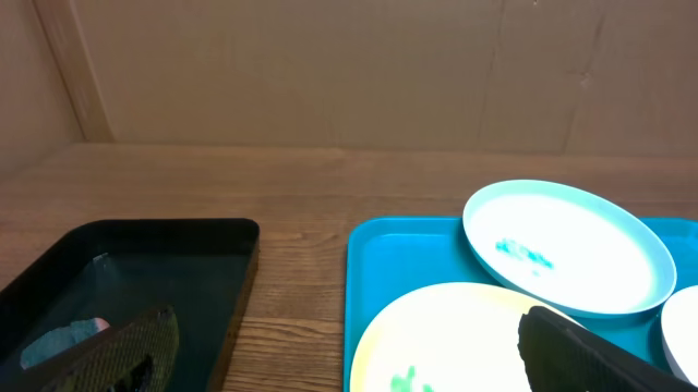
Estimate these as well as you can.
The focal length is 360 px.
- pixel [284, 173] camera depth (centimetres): 53.1
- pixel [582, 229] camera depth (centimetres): 38.1
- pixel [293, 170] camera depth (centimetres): 54.2
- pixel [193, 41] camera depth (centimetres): 55.2
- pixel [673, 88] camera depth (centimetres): 53.3
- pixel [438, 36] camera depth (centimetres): 52.2
